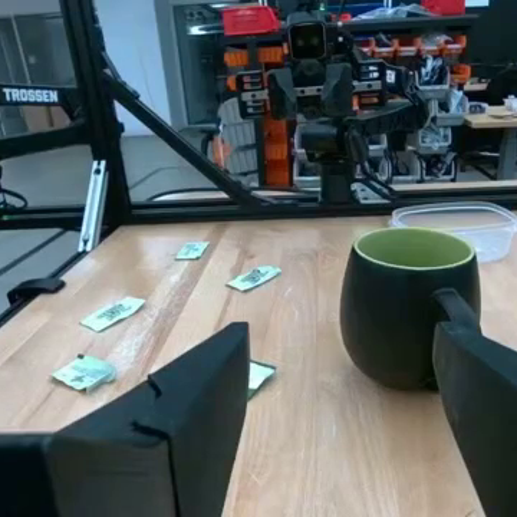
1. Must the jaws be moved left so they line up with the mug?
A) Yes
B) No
B) No
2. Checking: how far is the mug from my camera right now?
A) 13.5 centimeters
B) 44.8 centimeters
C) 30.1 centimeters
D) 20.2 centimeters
C) 30.1 centimeters
